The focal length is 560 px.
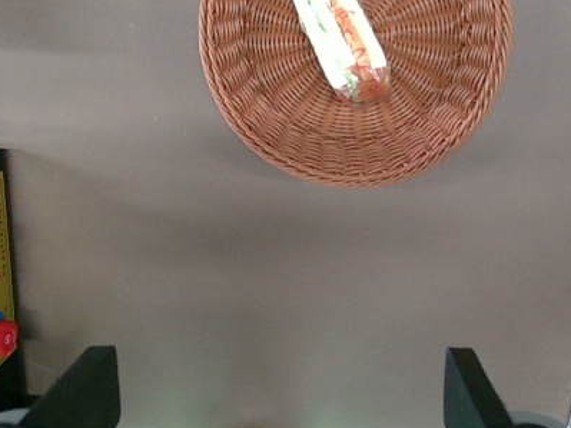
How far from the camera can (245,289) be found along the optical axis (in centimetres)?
67.6

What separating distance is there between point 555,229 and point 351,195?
0.767 ft

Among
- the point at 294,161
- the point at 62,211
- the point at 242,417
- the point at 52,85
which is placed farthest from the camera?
the point at 242,417

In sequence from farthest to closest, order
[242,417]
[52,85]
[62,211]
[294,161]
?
[242,417] > [62,211] > [52,85] > [294,161]

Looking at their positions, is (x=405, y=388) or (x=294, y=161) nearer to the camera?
(x=294, y=161)

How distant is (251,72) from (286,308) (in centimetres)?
28.4

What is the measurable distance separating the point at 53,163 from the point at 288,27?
0.312 m

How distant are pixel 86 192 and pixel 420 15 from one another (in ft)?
1.370

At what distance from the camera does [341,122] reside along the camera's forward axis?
57.5 centimetres

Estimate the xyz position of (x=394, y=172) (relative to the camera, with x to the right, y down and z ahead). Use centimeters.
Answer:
(10.9, -4.2, 54.6)

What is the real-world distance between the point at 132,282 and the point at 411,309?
33.6cm

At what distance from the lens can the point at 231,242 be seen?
25.83 inches

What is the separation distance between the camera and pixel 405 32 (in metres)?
0.536

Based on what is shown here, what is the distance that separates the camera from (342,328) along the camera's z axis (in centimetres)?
67.9

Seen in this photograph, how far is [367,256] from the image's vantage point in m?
0.642

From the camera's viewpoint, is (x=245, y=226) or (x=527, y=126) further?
(x=245, y=226)

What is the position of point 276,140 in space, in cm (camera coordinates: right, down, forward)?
(-0.8, -7.5, 56.3)

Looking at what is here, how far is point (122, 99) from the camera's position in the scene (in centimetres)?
61.0

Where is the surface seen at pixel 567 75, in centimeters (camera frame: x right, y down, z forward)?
(29.2, -14.3, 54.4)

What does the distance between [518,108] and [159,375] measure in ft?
1.775

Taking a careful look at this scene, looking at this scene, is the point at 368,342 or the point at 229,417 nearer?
the point at 368,342

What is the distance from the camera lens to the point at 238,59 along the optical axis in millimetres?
555

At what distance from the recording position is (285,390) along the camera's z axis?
0.721 metres
